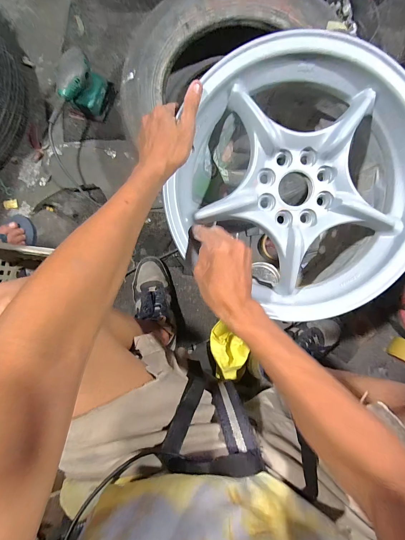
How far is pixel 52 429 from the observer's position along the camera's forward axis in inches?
6.24

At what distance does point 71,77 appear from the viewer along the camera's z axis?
0.609 m

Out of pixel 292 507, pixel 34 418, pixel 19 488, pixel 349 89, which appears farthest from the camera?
pixel 349 89

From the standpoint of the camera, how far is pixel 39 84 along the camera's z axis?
0.743m

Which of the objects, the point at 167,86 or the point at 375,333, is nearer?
the point at 167,86

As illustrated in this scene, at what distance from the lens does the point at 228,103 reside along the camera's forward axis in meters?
0.392

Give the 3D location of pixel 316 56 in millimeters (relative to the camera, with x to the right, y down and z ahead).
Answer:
(162, -304, 359)

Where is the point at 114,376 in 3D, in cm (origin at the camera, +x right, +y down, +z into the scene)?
(-11.4, 13.8, 32.6)

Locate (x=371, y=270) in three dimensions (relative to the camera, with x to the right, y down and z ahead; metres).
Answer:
(0.276, 0.000, 0.411)

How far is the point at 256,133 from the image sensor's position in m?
0.375

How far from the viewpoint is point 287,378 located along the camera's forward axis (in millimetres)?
289

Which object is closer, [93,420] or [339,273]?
[93,420]

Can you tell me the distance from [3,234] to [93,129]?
0.386 m

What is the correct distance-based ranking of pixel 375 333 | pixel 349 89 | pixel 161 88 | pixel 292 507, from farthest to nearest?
pixel 375 333 → pixel 161 88 → pixel 349 89 → pixel 292 507

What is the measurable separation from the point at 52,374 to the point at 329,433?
27.1cm

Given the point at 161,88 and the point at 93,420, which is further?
the point at 161,88

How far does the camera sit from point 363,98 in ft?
1.233

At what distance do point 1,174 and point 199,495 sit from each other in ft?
2.953

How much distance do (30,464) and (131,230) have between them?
0.644 feet

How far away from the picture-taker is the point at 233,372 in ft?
2.212

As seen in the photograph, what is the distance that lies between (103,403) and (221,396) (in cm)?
17.4

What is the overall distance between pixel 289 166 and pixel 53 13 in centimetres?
88.7

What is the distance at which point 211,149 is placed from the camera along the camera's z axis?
0.460 m
